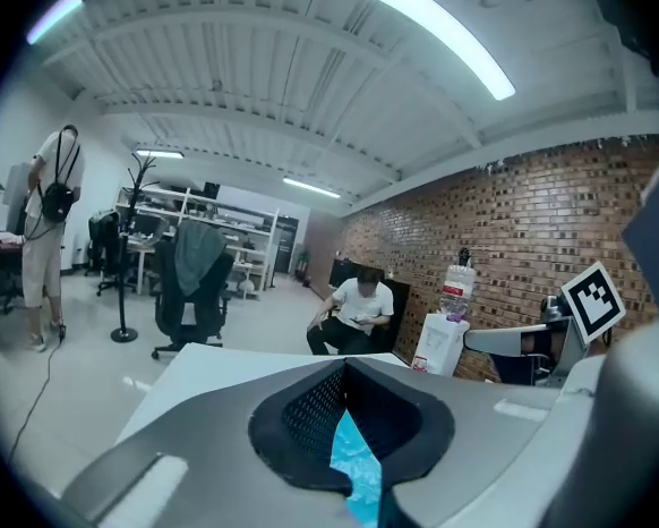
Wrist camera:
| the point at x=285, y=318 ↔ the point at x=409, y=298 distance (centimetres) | 194 |
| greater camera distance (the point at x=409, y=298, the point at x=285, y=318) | point at x=285, y=318 |
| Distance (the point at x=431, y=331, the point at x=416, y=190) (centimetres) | 193 |
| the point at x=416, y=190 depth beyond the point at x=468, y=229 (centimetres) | 80 |
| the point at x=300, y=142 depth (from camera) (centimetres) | 216 |
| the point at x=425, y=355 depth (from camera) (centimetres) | 122 |
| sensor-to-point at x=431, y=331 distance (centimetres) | 123 |
